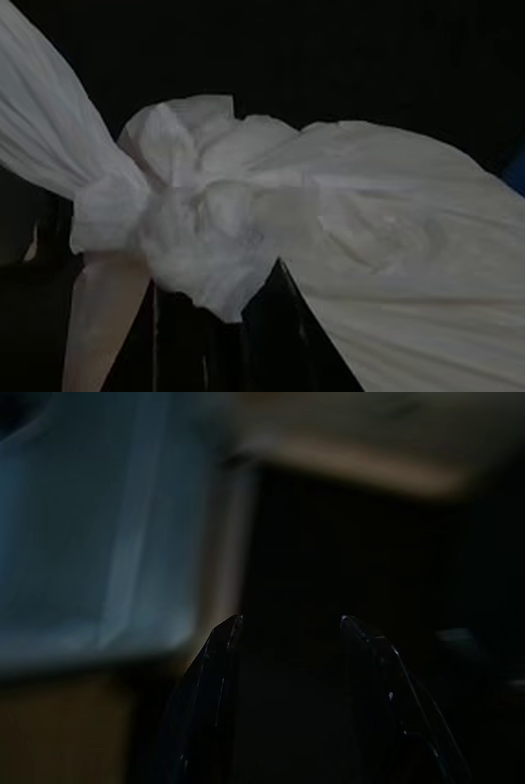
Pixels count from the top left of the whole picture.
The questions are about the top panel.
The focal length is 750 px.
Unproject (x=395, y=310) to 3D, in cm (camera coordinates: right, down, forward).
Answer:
(2.1, 1.8, 12.9)

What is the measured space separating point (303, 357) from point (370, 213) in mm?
58

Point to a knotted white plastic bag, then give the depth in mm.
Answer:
(367, 259), 130 mm

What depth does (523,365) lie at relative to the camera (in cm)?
13.5

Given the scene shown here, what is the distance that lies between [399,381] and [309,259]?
0.02m

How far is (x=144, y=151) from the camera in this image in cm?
10.8

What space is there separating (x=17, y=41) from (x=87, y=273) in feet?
0.11

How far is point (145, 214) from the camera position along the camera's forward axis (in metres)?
0.10

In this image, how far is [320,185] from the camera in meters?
0.13

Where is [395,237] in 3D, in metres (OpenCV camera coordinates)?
(0.022, 0.007, 0.135)

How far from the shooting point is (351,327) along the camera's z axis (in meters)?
0.12

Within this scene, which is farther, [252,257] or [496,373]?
[496,373]

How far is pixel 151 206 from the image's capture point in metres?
0.10

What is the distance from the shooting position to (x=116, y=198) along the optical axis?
0.10 metres

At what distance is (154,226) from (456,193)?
74 mm

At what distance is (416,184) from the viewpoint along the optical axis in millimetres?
144
